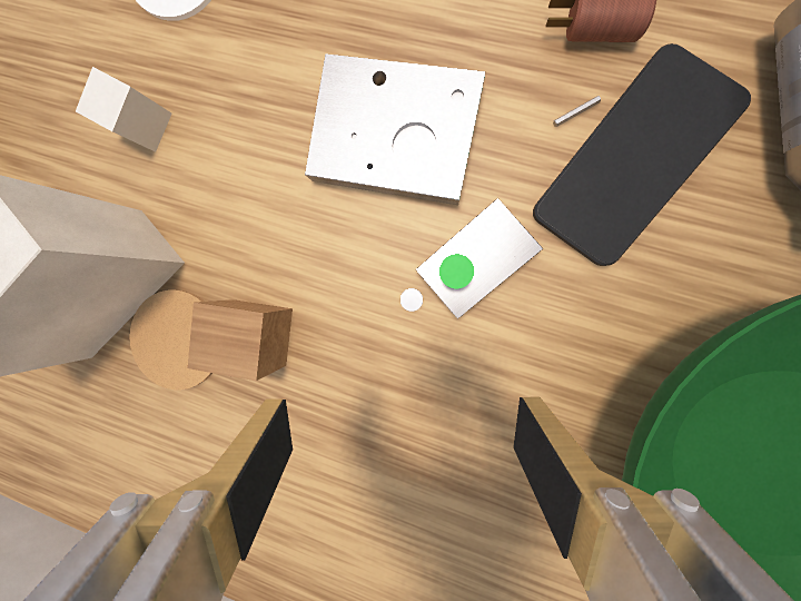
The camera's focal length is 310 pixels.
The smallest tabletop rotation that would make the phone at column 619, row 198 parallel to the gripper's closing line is 52 degrees.
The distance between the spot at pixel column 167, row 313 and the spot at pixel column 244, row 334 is 107 millimetres.
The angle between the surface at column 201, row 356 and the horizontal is 0 degrees.
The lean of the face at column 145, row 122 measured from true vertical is 0 degrees.
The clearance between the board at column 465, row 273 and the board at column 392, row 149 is 16 millimetres.
